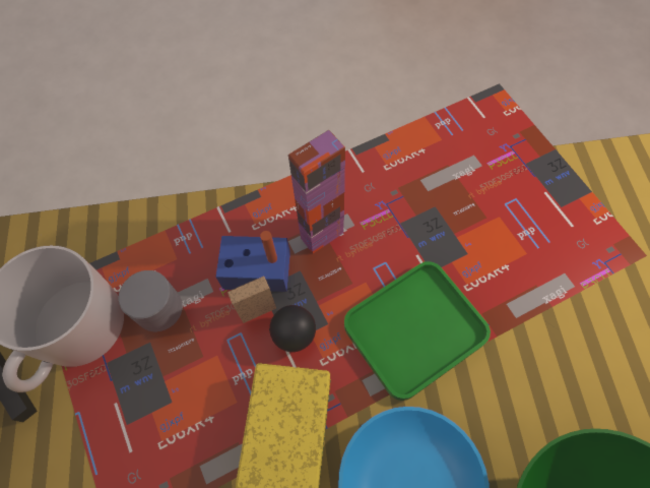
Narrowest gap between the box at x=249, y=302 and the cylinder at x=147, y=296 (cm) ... 5.6 cm
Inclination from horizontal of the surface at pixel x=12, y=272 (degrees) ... 89°
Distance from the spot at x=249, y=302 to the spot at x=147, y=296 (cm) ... 9.3 cm
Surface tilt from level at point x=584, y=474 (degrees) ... 53°
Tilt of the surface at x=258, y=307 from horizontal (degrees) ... 90°
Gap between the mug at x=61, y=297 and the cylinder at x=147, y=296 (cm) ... 0.8 cm
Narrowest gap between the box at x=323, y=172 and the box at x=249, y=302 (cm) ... 6.2 cm
